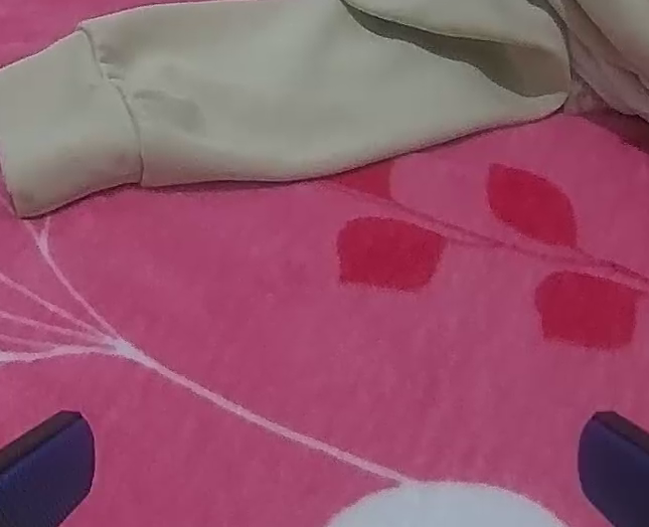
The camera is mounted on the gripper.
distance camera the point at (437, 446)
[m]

It's roughly 0.263 meters from the lens.

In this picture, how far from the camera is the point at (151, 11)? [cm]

It's about 39.6 centimeters away.

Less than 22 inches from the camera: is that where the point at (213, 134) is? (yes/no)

yes

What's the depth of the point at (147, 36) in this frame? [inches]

15.1 inches or so.

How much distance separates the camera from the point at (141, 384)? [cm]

Around 27.5 centimeters.

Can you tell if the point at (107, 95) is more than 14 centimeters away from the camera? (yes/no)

yes

